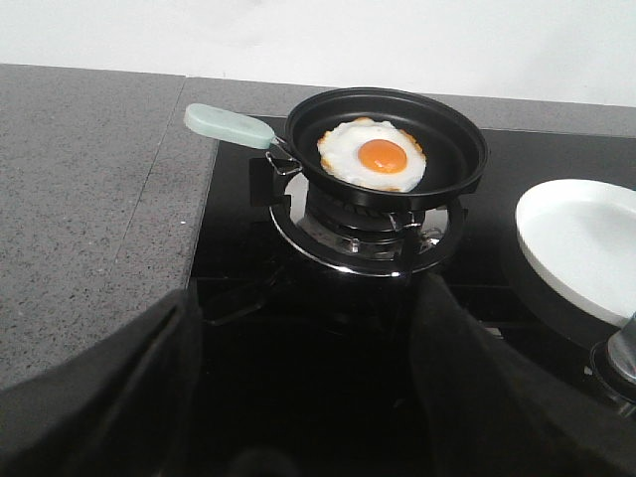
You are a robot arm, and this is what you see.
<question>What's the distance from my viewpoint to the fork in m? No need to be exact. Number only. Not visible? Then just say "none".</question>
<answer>none</answer>
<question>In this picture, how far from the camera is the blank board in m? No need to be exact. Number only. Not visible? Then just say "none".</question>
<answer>none</answer>
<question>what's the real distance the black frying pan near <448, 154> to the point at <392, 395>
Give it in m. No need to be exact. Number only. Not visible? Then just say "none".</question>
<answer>0.21</answer>
